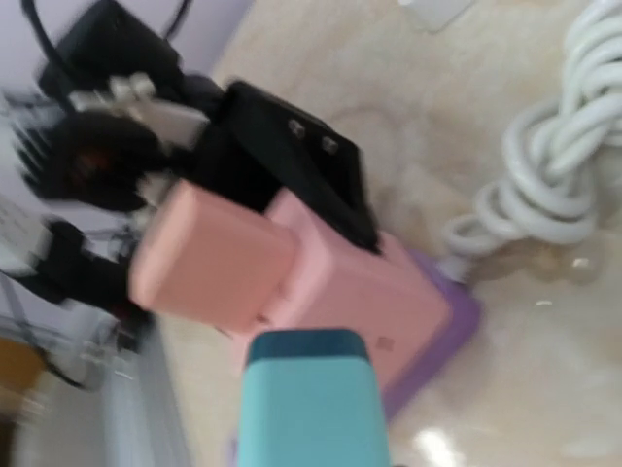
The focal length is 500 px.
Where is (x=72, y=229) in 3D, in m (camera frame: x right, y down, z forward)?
(-0.266, -0.005, 0.533)

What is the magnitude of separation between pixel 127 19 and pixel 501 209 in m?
0.21

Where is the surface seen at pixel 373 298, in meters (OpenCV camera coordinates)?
(0.023, 0.022, 0.164)

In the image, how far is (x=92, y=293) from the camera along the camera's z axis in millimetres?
546

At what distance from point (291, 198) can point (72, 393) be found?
2.097 feet

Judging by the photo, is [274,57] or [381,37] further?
[274,57]

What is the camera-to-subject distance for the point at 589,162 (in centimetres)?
18.9

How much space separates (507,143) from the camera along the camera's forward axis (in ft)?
0.56

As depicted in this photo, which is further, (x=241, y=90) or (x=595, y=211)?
(x=241, y=90)

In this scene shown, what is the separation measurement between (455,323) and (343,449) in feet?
0.45

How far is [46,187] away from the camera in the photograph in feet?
0.56

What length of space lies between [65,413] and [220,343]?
1.461ft

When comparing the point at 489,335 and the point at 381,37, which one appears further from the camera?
the point at 381,37

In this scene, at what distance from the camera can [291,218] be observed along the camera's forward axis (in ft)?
0.61

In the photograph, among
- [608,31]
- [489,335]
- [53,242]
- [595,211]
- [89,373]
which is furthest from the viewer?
[89,373]

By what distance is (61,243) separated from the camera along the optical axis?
1.683 ft

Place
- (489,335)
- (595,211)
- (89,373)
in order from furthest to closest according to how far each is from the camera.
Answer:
(89,373)
(489,335)
(595,211)

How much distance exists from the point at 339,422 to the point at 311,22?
1.519 ft

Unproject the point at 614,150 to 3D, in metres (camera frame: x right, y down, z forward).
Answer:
(0.128, -0.034, 0.184)

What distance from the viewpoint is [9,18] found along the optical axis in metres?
0.59

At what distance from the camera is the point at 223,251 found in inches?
6.16

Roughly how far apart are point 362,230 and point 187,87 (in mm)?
161

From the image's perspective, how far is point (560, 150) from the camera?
16.1cm
